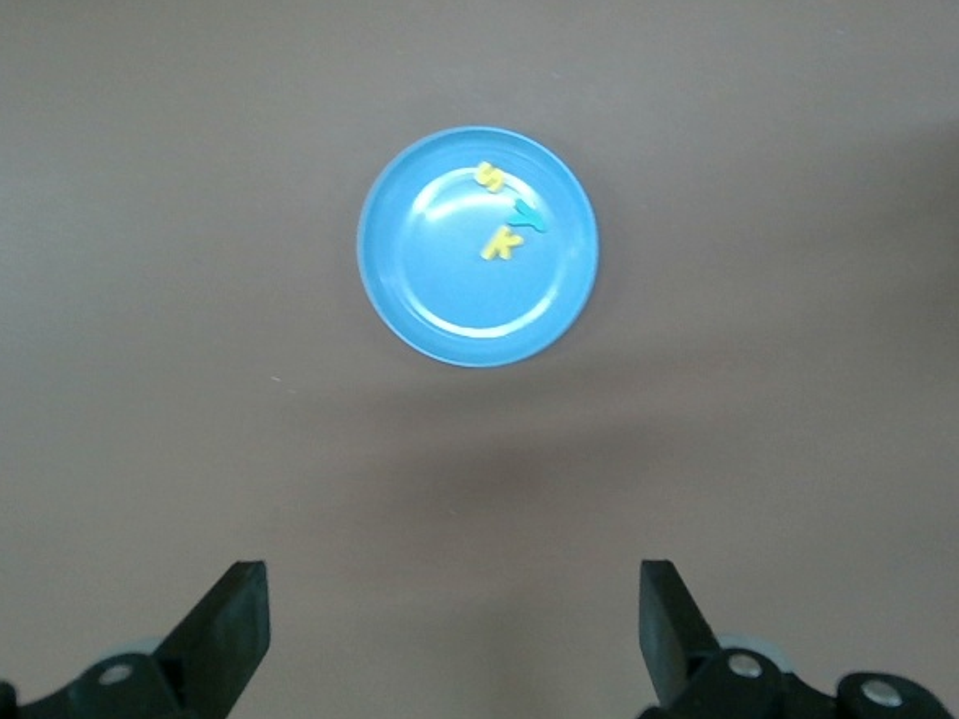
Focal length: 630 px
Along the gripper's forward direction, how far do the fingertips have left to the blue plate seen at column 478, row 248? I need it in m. 0.383 meters
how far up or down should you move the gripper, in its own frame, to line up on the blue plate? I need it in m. Up: 0.104 meters
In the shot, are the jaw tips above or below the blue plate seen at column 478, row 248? Below
